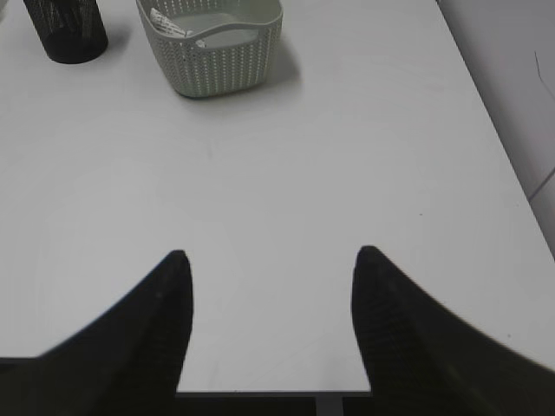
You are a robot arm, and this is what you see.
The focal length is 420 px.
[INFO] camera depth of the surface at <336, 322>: 34 centimetres
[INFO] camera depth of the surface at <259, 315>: 34 centimetres
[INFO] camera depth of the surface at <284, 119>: 48 centimetres
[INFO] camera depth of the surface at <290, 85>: 52 centimetres
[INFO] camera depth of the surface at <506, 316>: 35 centimetres
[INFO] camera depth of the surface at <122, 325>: 8 centimetres
